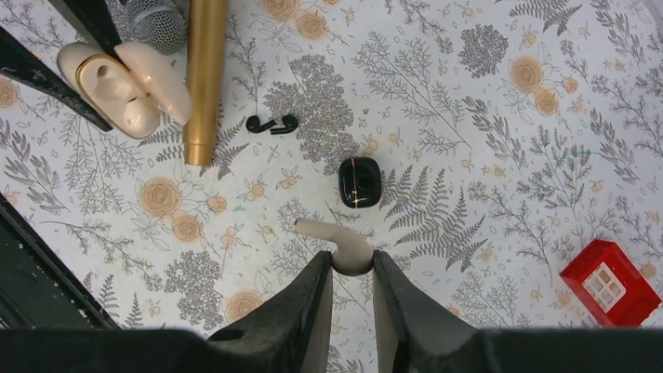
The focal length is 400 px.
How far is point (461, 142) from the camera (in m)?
0.456
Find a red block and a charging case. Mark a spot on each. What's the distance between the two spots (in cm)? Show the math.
Red block: pixel (603, 279), depth ≈ 48.6 cm
Charging case: pixel (132, 86), depth ≈ 20.3 cm
Gap across the image ≈ 44.2 cm
Depth gap = 48.6 - 20.3 = 28.3 cm
Total distance = √(gap across the image² + depth gap²) = √(44.2² + 28.3²) = 52.5 cm
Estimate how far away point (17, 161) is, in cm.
38.8
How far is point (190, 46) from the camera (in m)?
0.382
